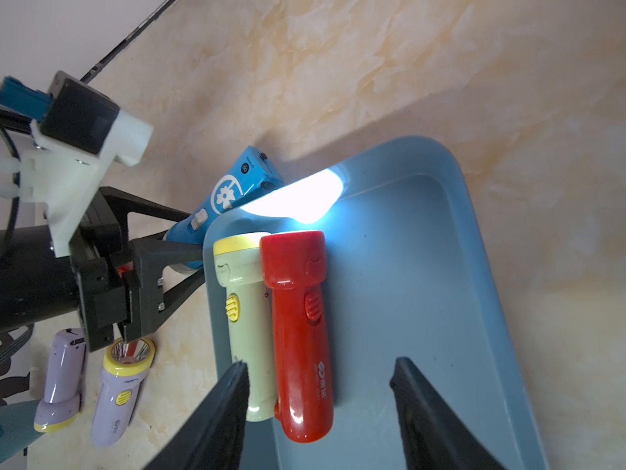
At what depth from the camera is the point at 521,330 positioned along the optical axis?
139mm

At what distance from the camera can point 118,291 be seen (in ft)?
0.608

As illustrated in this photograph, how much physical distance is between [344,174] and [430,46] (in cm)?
9.8

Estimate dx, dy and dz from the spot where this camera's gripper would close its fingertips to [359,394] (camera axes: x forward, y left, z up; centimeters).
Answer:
(9.0, -2.9, -5.6)

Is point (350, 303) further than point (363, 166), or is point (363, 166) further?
point (350, 303)

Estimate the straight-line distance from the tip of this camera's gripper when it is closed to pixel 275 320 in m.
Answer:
0.086

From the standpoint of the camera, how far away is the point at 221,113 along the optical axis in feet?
0.900

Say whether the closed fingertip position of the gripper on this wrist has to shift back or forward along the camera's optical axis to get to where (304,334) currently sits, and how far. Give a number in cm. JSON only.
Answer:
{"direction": "forward", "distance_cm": 7.5}

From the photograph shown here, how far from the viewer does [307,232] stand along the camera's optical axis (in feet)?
0.571

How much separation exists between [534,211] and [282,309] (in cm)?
15.5

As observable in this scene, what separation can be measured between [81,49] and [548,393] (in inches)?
26.67

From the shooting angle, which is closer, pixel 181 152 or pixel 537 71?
pixel 537 71

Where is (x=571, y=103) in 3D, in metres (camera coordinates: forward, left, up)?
(0.130, -0.134, 0.064)

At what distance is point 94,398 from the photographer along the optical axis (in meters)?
0.391

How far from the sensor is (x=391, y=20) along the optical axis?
18.2cm

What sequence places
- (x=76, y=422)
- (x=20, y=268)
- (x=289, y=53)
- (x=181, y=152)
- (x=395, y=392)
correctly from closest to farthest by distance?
(x=395, y=392)
(x=20, y=268)
(x=289, y=53)
(x=181, y=152)
(x=76, y=422)

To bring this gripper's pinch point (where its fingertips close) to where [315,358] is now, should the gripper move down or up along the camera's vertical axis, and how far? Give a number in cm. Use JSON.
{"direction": "down", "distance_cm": 2.7}

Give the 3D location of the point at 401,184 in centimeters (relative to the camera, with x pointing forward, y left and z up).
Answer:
(17.5, -6.0, 3.2)

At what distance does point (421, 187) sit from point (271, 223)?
11.5 cm

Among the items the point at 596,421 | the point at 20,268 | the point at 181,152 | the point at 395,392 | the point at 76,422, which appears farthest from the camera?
the point at 76,422

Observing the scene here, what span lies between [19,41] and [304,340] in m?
0.610

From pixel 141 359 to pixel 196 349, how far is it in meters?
0.070

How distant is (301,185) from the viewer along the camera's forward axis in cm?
17.0

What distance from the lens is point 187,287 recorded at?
0.228m

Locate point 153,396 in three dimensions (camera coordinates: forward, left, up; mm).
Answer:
(316, 185, -174)

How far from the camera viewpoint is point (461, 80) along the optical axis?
0.157 meters
